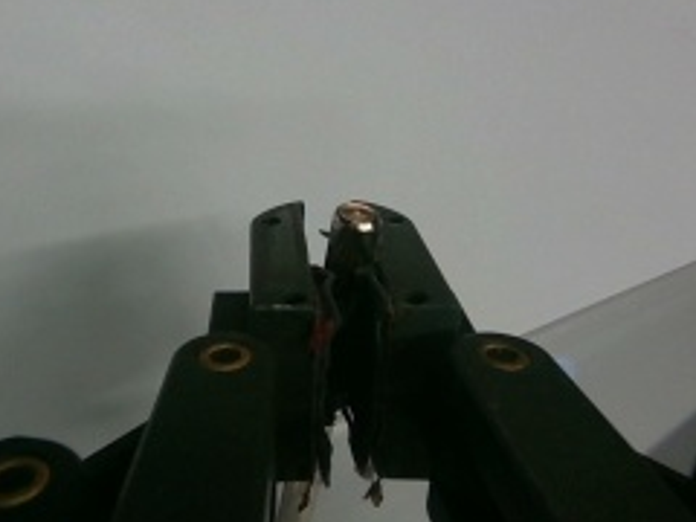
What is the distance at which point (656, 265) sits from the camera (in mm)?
229

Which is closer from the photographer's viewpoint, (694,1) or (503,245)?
(503,245)

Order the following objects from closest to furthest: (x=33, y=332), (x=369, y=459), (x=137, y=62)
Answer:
(x=369, y=459)
(x=33, y=332)
(x=137, y=62)

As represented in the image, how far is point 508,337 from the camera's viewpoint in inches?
3.14

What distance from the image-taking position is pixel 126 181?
0.442 ft

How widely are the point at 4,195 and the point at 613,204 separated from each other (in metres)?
0.197

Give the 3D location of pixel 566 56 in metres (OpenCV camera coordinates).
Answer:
(0.086, -0.082, 0.262)

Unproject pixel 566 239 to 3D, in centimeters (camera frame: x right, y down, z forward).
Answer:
(6.8, -0.7, 20.9)

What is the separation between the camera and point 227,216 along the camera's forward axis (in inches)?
5.72

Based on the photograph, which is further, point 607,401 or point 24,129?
point 607,401

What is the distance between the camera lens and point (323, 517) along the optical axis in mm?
128

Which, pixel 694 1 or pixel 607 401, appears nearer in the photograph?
pixel 607 401

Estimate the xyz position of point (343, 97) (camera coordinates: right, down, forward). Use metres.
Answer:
(-0.002, -0.048, 0.183)

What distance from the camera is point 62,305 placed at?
0.117 metres

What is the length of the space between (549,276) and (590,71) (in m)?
0.114

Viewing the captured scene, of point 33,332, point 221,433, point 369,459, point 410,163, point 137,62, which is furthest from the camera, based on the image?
point 410,163

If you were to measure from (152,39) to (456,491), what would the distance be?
0.131m

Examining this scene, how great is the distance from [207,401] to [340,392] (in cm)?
3.3

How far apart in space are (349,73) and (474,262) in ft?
0.218

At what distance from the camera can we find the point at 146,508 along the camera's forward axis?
5.1 cm

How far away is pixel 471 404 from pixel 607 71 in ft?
0.800

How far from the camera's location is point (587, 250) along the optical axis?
0.212 m

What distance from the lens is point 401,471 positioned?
0.279 ft
